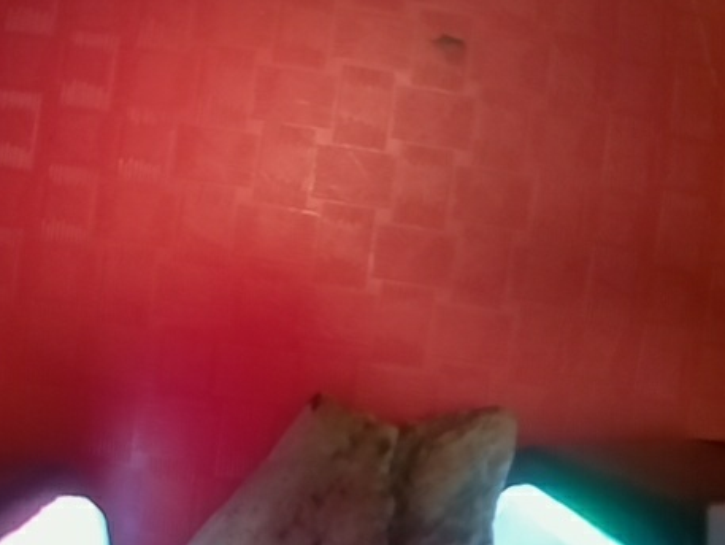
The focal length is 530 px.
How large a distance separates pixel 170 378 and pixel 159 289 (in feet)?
0.047

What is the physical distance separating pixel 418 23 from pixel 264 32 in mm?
25

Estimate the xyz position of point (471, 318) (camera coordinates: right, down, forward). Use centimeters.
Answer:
(1.8, 0.7, 8.8)

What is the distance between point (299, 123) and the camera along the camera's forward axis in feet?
0.273

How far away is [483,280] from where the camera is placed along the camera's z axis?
8.8cm

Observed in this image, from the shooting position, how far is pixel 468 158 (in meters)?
0.088

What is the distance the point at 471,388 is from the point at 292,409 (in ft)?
0.096

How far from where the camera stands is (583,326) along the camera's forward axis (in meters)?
0.091

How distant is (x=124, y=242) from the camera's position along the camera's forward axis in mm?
78

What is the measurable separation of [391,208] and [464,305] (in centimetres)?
2.0

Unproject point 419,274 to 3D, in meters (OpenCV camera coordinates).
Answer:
(0.009, 0.000, 0.086)

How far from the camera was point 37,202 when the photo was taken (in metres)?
0.076

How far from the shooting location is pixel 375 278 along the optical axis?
8.5 centimetres

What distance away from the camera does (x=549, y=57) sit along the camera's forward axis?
0.295 ft

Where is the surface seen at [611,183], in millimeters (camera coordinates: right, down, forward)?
(41, -15, 92)

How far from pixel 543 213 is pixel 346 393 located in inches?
1.70

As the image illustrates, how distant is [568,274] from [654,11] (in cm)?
4.7

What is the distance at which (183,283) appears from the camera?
3.15 inches
